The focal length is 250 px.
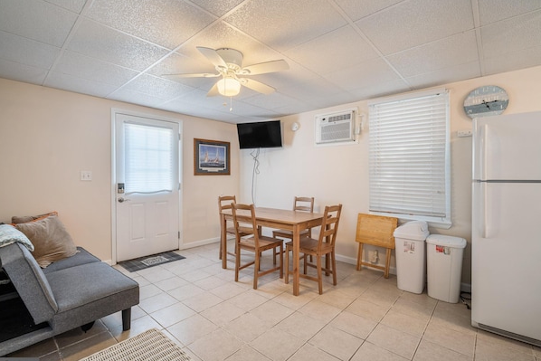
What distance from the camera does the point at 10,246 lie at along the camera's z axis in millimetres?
1640

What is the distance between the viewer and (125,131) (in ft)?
12.0

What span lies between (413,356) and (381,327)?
0.35m

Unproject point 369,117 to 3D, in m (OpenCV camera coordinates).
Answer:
(1.37, -0.87, 3.52)

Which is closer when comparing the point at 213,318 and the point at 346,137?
the point at 213,318

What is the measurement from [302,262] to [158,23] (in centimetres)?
336

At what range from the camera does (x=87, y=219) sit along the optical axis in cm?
329

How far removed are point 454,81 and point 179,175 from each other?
4.05 metres

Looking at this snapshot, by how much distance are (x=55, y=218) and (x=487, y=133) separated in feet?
14.0

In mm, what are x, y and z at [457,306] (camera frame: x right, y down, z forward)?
(1850, 1249, 2498)

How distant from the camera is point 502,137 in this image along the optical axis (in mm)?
1977

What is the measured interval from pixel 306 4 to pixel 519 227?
87.8 inches

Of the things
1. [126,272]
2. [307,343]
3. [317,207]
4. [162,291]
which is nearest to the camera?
[307,343]

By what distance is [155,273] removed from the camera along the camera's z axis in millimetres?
3229

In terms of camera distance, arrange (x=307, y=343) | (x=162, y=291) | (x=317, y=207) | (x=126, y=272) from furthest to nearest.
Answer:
(x=317, y=207), (x=126, y=272), (x=162, y=291), (x=307, y=343)

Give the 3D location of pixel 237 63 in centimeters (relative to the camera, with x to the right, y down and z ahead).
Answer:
(-29, -101, 219)

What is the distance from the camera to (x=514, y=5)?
1.62m

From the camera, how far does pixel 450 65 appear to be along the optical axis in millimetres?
2482

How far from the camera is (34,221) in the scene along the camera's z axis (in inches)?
104

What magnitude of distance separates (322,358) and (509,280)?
5.12 feet

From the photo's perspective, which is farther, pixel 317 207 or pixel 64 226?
pixel 317 207

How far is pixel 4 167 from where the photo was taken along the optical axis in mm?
2704

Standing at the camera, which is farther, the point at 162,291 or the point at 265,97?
the point at 265,97
